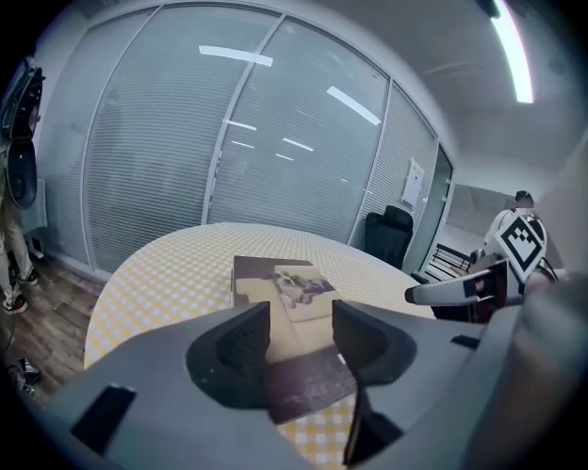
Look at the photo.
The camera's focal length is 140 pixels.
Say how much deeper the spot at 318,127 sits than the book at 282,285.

0.589 metres.

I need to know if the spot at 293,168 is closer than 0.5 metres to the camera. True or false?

False.

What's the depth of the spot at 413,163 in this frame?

1.134 metres.

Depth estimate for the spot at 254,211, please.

0.872 metres.

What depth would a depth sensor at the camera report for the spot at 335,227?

1.096 metres.

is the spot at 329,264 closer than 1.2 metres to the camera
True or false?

True.

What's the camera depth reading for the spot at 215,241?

0.424 metres.

